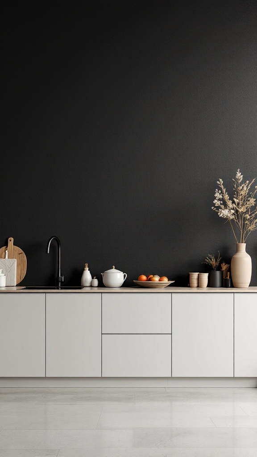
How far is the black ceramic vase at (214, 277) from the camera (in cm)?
377.3
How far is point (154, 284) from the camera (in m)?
3.615
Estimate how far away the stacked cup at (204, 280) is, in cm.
373.8
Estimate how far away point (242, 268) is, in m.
3.703
